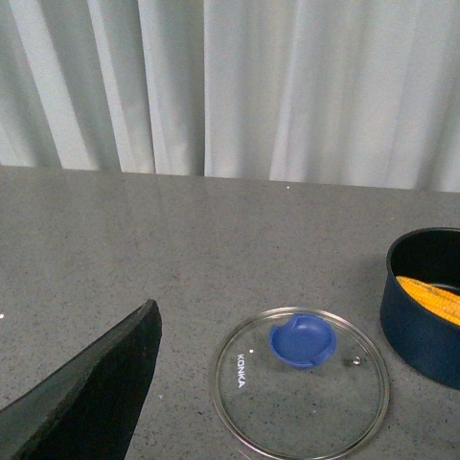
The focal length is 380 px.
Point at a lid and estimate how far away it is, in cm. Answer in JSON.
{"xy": [300, 384], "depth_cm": 35.2}
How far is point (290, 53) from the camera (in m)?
0.609
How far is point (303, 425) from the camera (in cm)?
31.8
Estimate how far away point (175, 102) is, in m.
0.677
